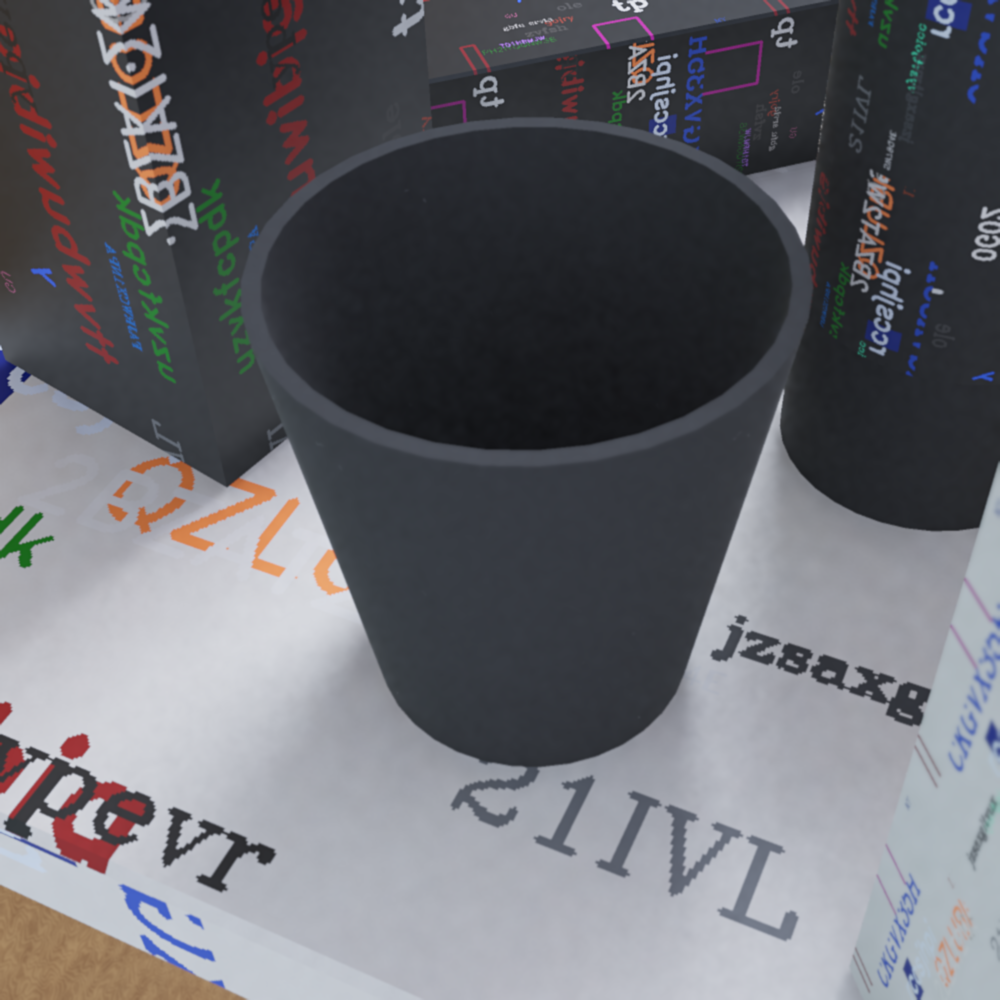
(1) whether the surface at (281, 443) is farther from the viewer than the cup at (529, 350)
(yes/no)
Solution: yes
(2) whether the surface at (690, 639) is farther from the viewer than the surface at (157, 597)
(yes/no)
Solution: no
(3) Between the surface at (335, 45) and the surface at (392, 734), how far is it?
Solution: 13.3 centimetres
